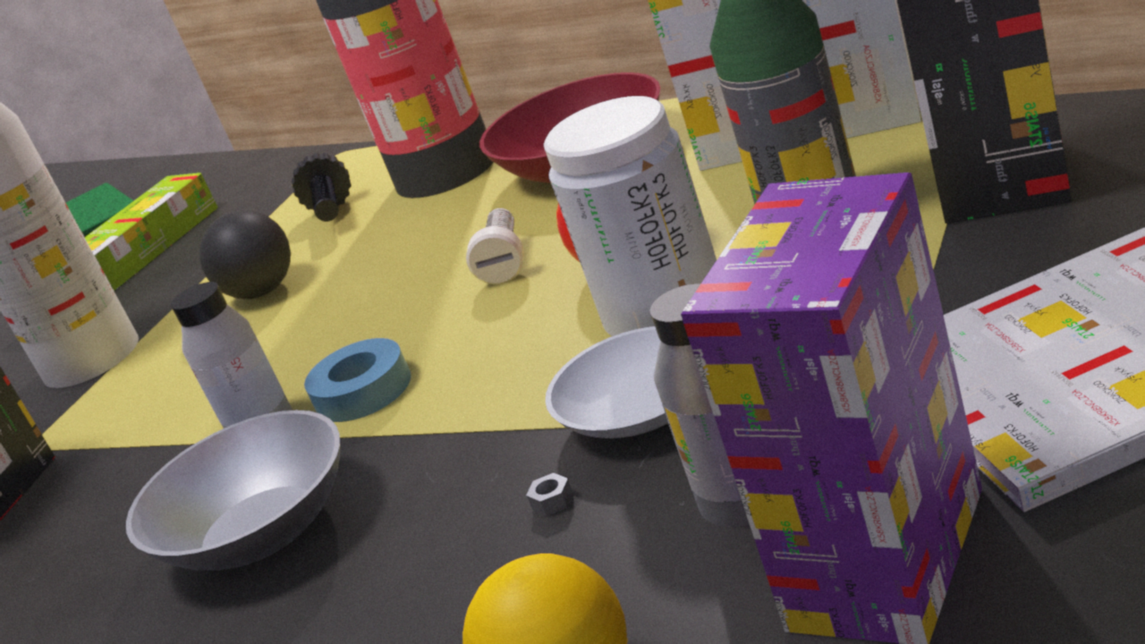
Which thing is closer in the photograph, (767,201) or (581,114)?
(767,201)

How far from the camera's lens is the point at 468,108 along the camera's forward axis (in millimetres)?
1110

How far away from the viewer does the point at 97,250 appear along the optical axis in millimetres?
1153

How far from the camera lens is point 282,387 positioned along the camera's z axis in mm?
912

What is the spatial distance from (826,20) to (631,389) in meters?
0.313

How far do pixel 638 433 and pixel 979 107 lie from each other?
0.268m

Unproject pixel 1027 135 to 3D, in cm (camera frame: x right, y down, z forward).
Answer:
(25.3, -10.4, 77.8)

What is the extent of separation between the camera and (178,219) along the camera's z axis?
48.19 inches

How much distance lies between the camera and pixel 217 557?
0.709m

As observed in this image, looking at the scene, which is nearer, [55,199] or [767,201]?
[767,201]

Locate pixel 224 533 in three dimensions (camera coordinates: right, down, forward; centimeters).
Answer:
(-19.2, 11.7, 77.3)

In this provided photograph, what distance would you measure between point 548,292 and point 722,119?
18.2cm

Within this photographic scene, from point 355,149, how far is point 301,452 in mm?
538

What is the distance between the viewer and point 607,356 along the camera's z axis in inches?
30.84

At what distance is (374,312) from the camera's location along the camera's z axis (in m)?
0.966

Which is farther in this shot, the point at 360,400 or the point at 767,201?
the point at 360,400

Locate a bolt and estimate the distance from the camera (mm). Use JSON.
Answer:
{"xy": [321, 184], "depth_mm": 1125}

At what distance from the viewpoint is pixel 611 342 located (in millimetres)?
784
